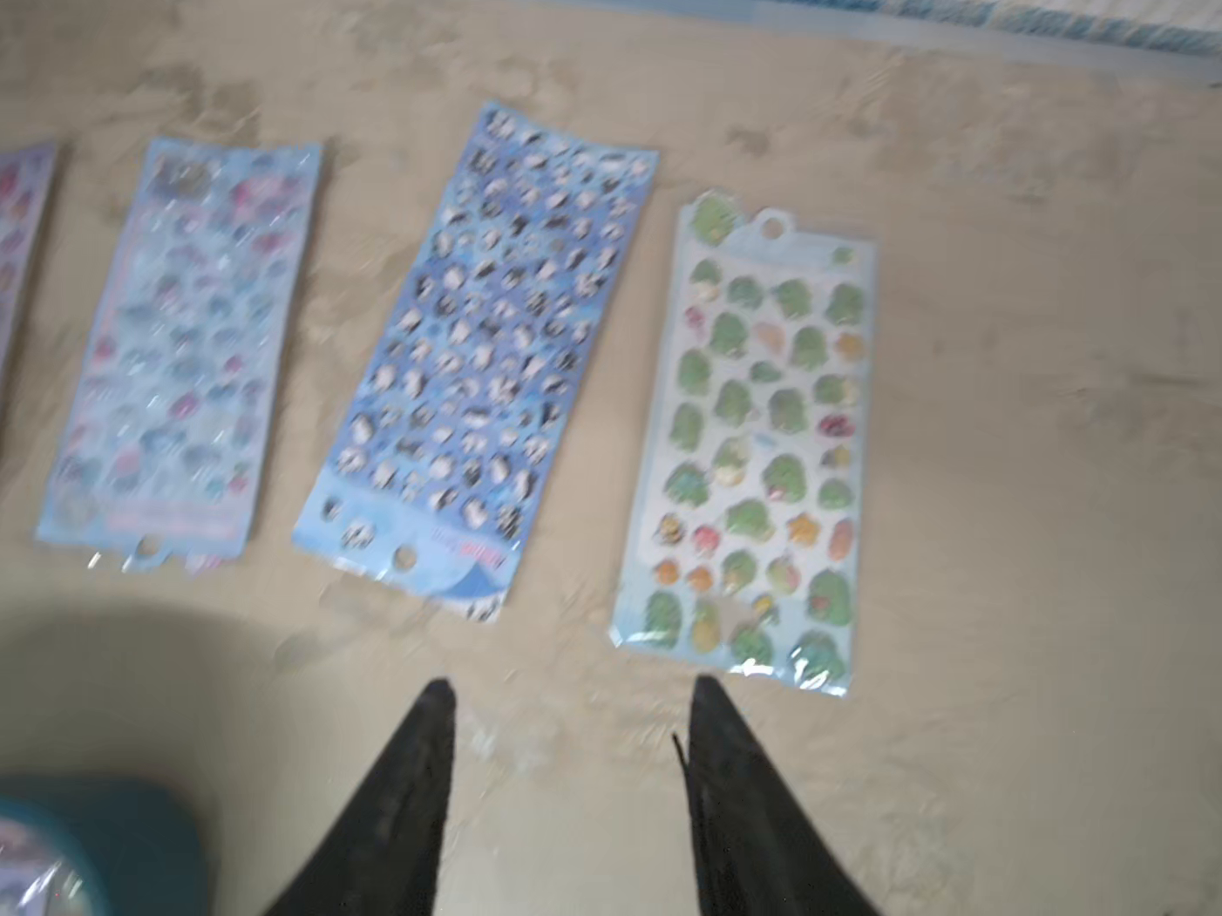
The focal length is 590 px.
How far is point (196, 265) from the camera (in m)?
0.29
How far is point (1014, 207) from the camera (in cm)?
29.3
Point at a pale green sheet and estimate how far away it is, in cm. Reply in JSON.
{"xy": [754, 433], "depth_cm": 26.6}
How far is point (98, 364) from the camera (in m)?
0.28
